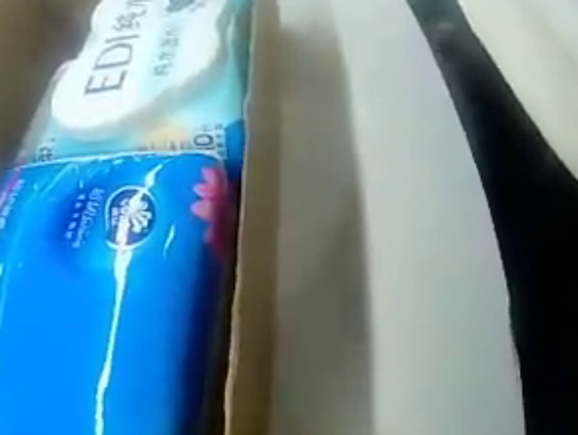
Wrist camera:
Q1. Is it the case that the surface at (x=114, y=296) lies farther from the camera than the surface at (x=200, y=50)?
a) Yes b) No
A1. b)

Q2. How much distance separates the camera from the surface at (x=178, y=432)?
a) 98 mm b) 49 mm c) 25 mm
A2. a)

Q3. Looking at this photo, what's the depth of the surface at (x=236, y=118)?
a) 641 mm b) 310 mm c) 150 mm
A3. c)

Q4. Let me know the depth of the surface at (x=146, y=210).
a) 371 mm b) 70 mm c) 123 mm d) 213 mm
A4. c)

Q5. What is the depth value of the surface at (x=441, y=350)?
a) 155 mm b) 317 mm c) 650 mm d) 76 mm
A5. a)

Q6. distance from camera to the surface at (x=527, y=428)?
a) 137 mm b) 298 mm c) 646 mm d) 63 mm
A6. a)

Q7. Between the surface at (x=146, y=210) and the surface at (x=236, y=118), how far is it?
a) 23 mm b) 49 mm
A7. b)

